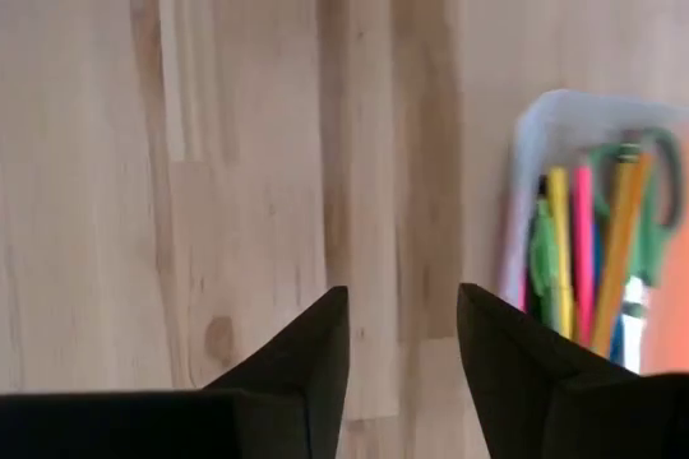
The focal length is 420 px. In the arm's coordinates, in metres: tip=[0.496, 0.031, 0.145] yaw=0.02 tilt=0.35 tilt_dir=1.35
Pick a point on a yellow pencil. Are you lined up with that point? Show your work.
Yellow pencil: at (630, 170)
Where the gripper would land: (359, 254)
Error right in the picture ≈ 0.165 m
Error up in the picture ≈ 0.053 m
Picture right, in the arm's axes = (cos(yaw), sin(yaw)) = (cos(0.02), sin(0.02)) = (1.000, 0.020)
Picture up, in the arm's axes = (-sin(yaw), cos(yaw)) = (-0.020, 1.000)
Move = error right * picture right + error up * picture up = 0.165 * (1.000, 0.020) + 0.053 * (-0.020, 1.000) = (0.164, 0.056) m
New position = tip + move = (0.496, 0.031) + (0.164, 0.056) = (0.660, 0.087) m
Length of the move = sqrt(0.164^2 + 0.056^2) = 0.173 m
Lined up (within 0.02 m)? 0.173 >= 0.02, so no
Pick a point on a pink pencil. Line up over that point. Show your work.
Pink pencil: at (582, 212)
Where the gripper would land: (359, 254)
Error right in the picture ≈ 0.133 m
Error up in the picture ≈ 0.026 m
Picture right, in the arm's axes = (cos(yaw), sin(yaw)) = (cos(0.02), sin(0.02)) = (1.000, 0.020)
Picture up, in the arm's axes = (-sin(yaw), cos(yaw)) = (-0.020, 1.000)
Move = error right * picture right + error up * picture up = 0.133 * (1.000, 0.020) + 0.026 * (-0.020, 1.000) = (0.132, 0.029) m
New position = tip + move = (0.496, 0.031) + (0.132, 0.029) = (0.628, 0.060) m
Length of the move = sqrt(0.132^2 + 0.029^2) = 0.135 m
Already lined up (within 0.02 m)? 0.135 >= 0.02, so no
